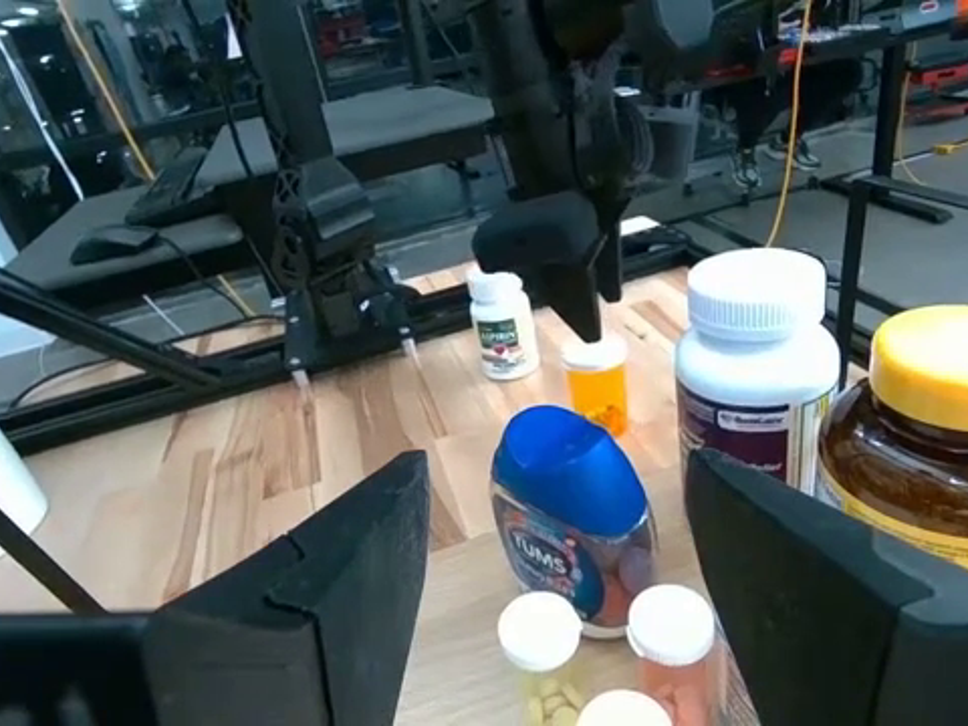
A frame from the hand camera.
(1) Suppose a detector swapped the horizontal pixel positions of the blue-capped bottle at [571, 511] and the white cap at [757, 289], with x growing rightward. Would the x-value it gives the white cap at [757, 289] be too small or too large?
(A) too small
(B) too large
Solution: (A) too small
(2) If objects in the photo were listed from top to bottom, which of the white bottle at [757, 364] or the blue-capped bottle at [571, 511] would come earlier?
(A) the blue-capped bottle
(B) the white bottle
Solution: (B) the white bottle
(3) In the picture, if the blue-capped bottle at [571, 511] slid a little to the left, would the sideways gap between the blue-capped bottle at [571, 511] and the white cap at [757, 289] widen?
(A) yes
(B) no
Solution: (A) yes
